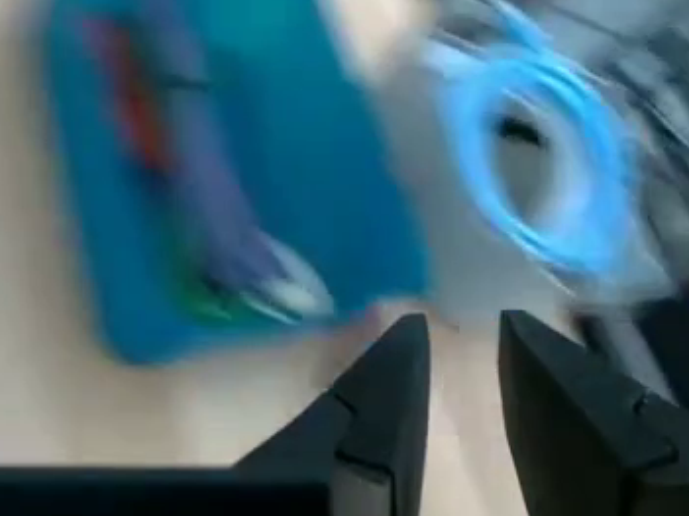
The spot at (682,297) appears at a camera distance of 91.7 in.
The spot at (613,226) appears at a camera distance of 14.5 in.
The spot at (265,375) appears at a camera distance of 11.2 in.
The spot at (248,303) appears at a camera distance of 10.0 in.
The spot at (385,299) appears at a camera distance of 10.6 in.
The spot at (146,51) appears at a camera distance of 10.8 in.
Relative to the camera, the spot at (505,491) sits at a depth of 13.7 in.
The distance of the spot at (385,299) from the spot at (505,491) is about 6.0 in.
